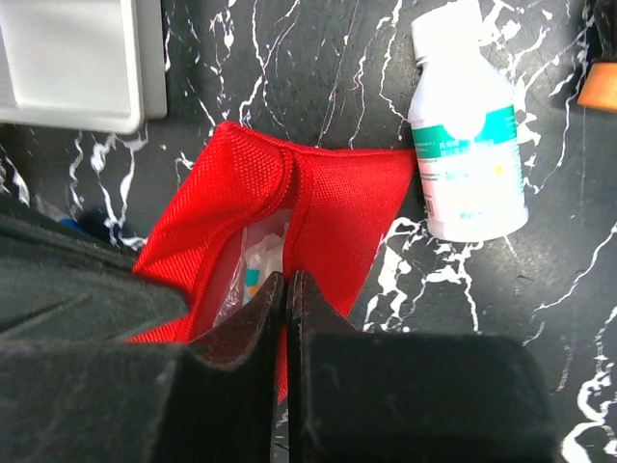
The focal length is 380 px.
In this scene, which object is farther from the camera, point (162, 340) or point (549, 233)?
point (549, 233)

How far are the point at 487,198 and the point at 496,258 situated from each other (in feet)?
0.201

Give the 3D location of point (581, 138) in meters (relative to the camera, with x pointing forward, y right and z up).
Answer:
(0.183, 0.133, 0.047)

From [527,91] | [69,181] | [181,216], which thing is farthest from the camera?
[69,181]

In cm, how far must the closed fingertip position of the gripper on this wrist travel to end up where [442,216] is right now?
7.7

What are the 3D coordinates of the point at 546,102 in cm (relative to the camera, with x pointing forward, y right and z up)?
(18.2, 11.5, 6.4)

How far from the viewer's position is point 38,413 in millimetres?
29

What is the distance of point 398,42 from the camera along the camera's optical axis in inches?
7.59

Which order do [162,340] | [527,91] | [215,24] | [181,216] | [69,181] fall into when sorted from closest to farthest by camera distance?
[181,216] → [162,340] → [527,91] → [215,24] → [69,181]

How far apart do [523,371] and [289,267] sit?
115 mm

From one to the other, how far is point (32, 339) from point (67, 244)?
0.034 m

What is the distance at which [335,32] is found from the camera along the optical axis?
0.200 metres

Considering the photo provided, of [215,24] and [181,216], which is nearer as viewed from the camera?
[181,216]

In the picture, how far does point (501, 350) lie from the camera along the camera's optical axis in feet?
0.110

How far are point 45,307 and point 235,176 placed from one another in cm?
7.9

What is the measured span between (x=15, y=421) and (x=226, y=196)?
10.0 cm

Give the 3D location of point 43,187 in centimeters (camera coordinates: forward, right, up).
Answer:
(29.5, -20.9, 3.7)

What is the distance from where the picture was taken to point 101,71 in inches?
9.69

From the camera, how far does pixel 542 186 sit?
19.4 centimetres

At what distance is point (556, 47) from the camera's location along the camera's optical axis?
175mm

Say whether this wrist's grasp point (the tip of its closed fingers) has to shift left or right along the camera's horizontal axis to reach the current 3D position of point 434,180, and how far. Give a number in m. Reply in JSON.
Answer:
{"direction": "right", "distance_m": 0.064}

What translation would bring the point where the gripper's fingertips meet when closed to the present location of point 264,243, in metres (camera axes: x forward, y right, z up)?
(0.009, -0.011, 0.013)

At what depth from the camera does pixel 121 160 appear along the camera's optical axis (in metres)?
0.265

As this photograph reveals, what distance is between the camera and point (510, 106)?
0.156 metres

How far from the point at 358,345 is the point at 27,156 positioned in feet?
1.135

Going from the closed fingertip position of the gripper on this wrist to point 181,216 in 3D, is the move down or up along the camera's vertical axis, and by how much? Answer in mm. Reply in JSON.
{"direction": "up", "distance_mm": 23}
